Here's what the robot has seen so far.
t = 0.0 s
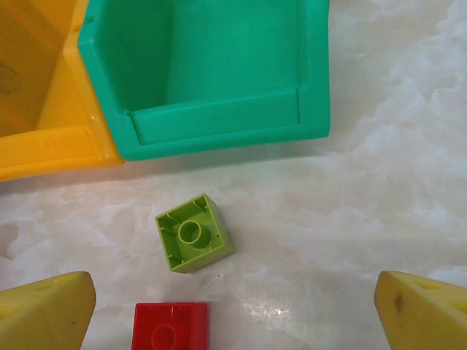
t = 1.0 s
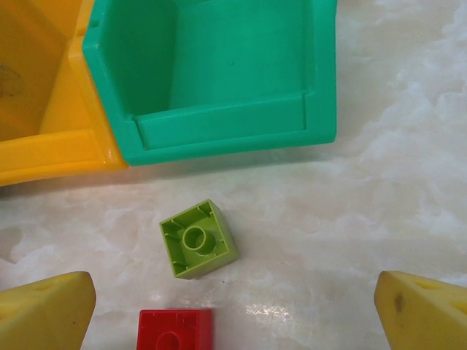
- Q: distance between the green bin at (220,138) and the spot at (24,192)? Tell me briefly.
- ~177 millimetres
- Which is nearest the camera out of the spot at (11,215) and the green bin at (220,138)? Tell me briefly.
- The green bin at (220,138) sits closer.
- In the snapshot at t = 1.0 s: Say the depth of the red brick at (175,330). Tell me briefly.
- Depth: 138 millimetres.
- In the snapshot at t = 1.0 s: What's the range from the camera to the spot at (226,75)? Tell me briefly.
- The camera is 215 millimetres from the spot at (226,75).
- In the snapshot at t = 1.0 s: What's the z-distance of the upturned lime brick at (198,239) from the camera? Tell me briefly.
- Estimated at 164 millimetres.
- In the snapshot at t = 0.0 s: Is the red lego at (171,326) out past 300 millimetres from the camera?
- No
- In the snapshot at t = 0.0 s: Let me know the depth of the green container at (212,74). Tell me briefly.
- It's roughly 218 millimetres from the lens.
